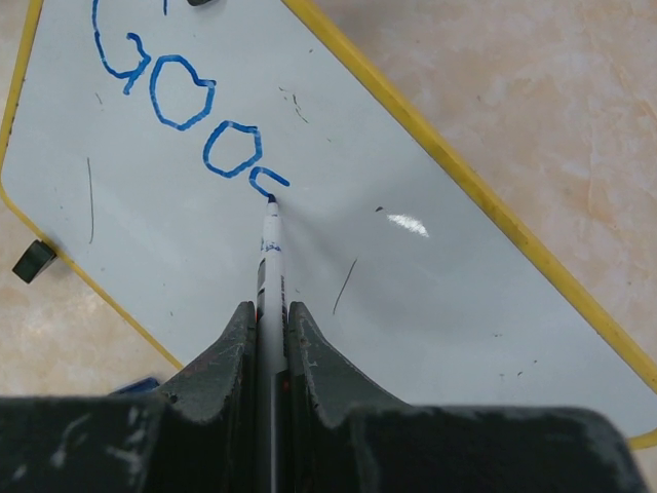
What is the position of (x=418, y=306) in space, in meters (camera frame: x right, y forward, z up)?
(0.036, 0.183, -0.024)

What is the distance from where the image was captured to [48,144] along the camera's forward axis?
21.3cm

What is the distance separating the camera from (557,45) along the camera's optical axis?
14.47 inches

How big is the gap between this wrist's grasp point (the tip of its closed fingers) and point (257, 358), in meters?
0.05

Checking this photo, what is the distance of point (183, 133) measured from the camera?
0.594 ft

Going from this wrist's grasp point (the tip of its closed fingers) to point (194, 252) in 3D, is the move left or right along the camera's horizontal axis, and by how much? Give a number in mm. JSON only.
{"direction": "left", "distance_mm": 48}

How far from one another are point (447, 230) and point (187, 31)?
0.390 ft

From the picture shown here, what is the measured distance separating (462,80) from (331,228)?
231 mm

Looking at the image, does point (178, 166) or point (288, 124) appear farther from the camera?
point (178, 166)

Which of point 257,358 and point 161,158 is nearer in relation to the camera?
point 257,358

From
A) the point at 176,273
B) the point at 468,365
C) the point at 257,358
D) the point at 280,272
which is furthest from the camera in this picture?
the point at 176,273

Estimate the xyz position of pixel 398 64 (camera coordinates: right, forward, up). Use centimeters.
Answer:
(5.2, 34.0, 13.7)

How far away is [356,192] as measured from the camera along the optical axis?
167mm

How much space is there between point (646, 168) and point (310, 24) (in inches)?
13.77

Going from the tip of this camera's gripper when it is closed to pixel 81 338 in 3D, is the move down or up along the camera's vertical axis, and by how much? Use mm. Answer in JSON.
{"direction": "down", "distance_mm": 41}

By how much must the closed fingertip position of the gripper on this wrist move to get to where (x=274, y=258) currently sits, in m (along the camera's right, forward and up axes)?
(-0.001, 0.006, 0.017)

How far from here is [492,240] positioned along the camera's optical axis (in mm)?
159

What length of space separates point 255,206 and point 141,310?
120mm

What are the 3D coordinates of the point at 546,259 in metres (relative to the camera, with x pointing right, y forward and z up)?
(0.074, 0.158, -0.004)

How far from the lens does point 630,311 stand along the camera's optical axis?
0.37 metres

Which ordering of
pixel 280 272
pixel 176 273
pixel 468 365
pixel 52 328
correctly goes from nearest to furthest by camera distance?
pixel 280 272
pixel 468 365
pixel 176 273
pixel 52 328

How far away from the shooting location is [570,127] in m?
0.37

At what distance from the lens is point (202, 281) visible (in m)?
0.22

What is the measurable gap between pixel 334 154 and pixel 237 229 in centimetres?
6.0

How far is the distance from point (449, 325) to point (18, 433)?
0.555ft

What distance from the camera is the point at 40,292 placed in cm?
28.0
